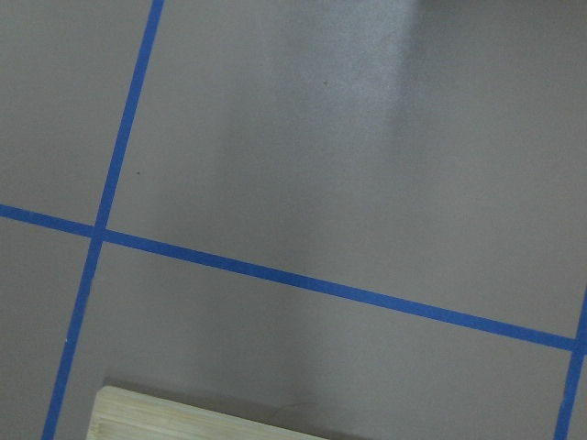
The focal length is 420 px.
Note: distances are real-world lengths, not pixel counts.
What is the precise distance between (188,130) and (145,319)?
0.155 meters

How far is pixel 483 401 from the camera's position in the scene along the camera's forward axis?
0.329 metres

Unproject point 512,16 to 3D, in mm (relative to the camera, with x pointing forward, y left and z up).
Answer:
(336, -173, 161)

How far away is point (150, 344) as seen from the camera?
33.7 centimetres

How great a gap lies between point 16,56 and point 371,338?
368mm

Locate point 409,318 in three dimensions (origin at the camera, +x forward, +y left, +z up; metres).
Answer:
(0.332, -0.090, -0.078)

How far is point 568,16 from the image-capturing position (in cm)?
33.5

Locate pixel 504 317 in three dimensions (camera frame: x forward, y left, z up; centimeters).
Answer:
(33.0, -16.4, -7.7)

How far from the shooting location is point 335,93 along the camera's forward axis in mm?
338

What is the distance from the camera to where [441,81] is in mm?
336

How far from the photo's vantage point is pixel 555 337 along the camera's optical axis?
328mm

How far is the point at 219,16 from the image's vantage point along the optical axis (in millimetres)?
343

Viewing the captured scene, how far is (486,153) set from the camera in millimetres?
334

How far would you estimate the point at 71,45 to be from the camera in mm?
345

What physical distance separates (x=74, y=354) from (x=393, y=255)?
266mm

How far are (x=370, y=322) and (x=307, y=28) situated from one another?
0.239 m

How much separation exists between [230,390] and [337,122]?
0.228 m

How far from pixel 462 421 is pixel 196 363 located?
21.3cm
